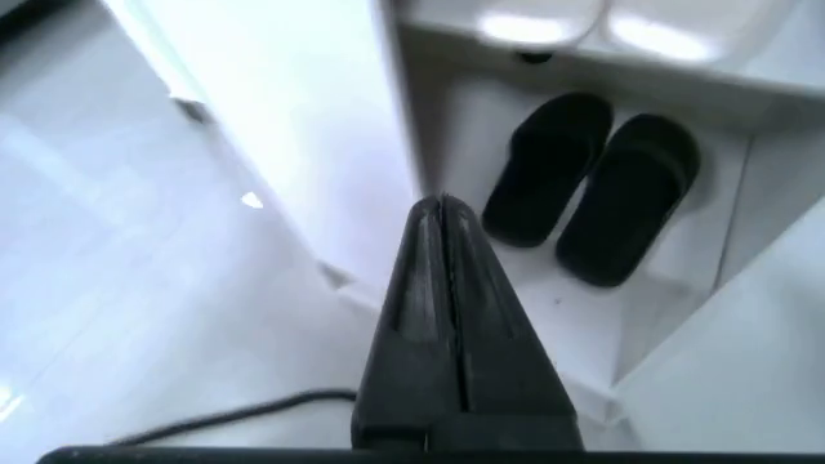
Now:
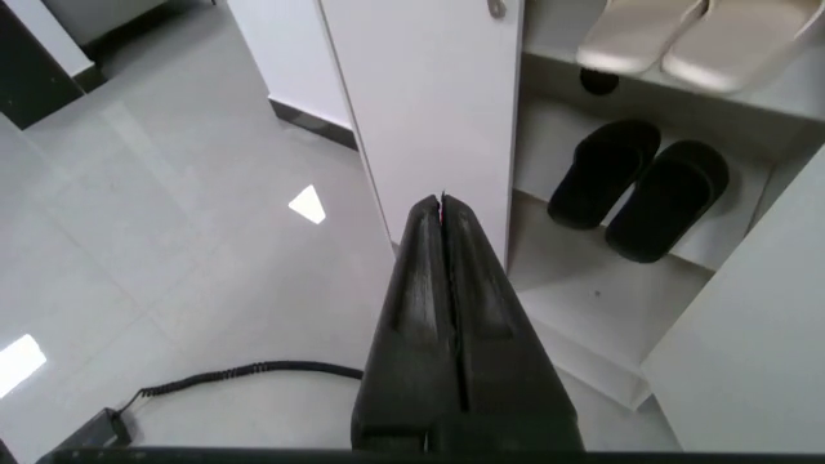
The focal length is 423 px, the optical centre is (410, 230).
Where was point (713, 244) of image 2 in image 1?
[690, 248]
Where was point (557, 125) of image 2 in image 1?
[485, 105]
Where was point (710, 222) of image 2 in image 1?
[684, 219]
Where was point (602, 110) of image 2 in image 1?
[540, 81]
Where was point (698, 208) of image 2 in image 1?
[667, 208]
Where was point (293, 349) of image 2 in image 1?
[222, 396]
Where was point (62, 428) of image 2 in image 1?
out of view
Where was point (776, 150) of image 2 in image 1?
[755, 118]
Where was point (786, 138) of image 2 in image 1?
[767, 103]
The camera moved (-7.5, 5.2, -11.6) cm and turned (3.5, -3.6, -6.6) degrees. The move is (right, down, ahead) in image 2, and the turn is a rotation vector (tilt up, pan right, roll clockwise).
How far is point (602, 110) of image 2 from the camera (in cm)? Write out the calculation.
Match in image 1: (540, 81)
Lens distortion: small
Corrected for the turn = (540, 81) rotated by (-3.5, 3.6, 6.6) degrees = (582, 124)
Disparity in x = 582 - 602 = -20 px
Pixels from centre = 582 - 410 = 172 px
Depth = (focal length · move right - pixels from centre · move ahead) / disparity = (423 · (-7.5) - 172 · (-11.6)) / (-20) = (-3172.5 - (-1995.2)) / (-20) = -1177.3 / (-20) = 58.9 cm
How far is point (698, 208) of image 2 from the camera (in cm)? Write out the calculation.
Match in image 1: (667, 208)
Lens distortion: small
Corrected for the turn = (667, 208) rotated by (-3.5, 3.6, 6.6) degrees = (704, 266)
Disparity in y = 266 - 208 = 58 px
Pixels from centre = 266 - 230 = 36 px
Depth = (focal length · move down - pixels from centre · move ahead) / disparity = (423 · 5.2 - 36 · (-11.6)) / 58 = (2199.6 - (-417.6)) / 58 = 2617.2 / 58 = 45.1 cm
